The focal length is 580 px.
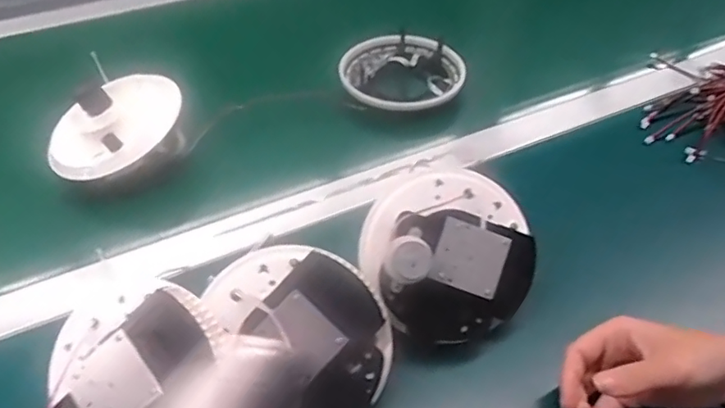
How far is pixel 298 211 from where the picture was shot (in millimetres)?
507

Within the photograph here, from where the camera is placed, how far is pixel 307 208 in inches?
20.09

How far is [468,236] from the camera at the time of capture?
39.3 cm

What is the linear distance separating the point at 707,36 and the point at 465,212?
142.6cm

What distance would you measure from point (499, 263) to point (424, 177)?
0.272 ft

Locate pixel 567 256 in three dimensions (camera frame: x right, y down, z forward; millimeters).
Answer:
(226, 58, 624)

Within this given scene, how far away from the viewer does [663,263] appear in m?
0.607

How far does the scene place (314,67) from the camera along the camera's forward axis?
1.213 m

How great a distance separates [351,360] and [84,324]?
0.553 feet

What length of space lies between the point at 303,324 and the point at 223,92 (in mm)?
974

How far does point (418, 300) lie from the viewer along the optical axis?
40.1cm

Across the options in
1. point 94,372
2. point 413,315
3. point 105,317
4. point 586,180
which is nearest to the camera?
point 94,372

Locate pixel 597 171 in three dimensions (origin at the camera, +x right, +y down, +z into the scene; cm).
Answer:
(23.3, -3.2, 56.5)

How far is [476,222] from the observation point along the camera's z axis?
40.4 cm

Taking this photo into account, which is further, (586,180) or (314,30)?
(314,30)

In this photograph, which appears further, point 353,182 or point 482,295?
point 353,182

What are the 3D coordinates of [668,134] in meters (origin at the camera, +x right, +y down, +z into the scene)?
(0.304, -0.069, 0.562)

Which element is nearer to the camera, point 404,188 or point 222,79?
point 404,188

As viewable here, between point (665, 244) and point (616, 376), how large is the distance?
1.069 feet

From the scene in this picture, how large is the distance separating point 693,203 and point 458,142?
246 millimetres

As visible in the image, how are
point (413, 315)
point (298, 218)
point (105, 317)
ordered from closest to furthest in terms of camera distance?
point (105, 317) < point (413, 315) < point (298, 218)

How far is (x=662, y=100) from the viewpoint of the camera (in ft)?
1.962

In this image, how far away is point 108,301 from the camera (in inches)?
14.45
